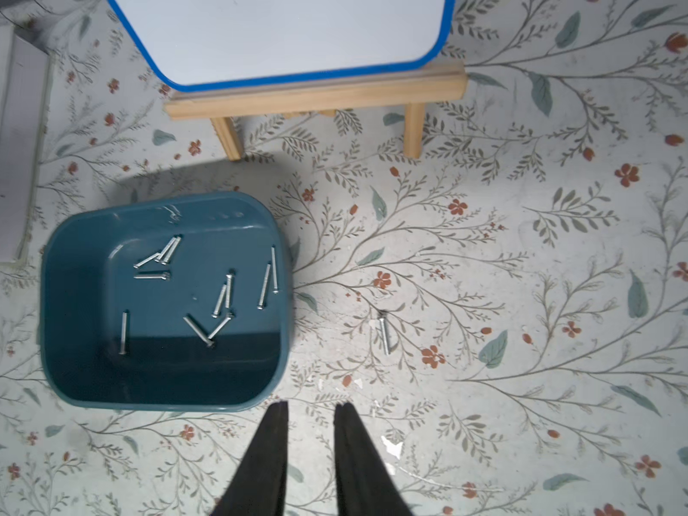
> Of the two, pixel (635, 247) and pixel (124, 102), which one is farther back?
Pixel (124, 102) is deeper.
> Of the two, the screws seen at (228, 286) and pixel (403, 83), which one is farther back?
The screws seen at (228, 286) is deeper.
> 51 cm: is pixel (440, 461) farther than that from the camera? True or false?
False.
